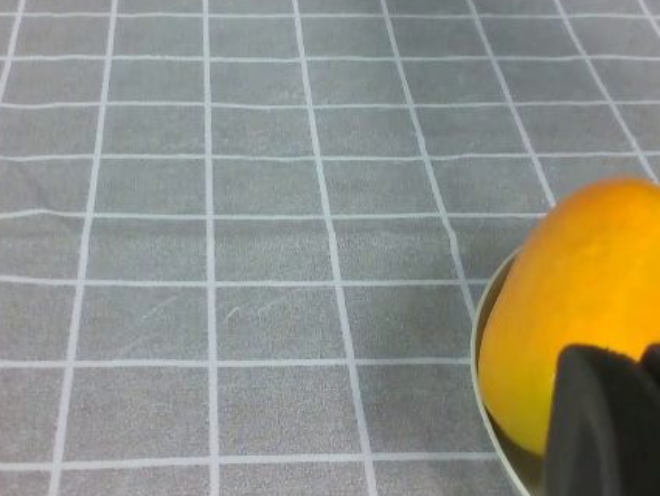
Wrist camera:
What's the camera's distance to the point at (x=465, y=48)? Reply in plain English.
Close to 51 cm.

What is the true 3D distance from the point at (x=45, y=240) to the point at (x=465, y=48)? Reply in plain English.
Looks like 25 cm.

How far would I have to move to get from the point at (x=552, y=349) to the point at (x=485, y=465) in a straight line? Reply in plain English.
Just about 6 cm.

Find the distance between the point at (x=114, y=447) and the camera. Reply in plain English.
Close to 32 cm.

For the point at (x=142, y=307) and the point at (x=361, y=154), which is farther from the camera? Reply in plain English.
The point at (x=361, y=154) sits farther back.

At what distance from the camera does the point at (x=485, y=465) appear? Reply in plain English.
Close to 32 cm.

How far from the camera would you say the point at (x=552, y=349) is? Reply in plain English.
Roughly 28 cm from the viewpoint.

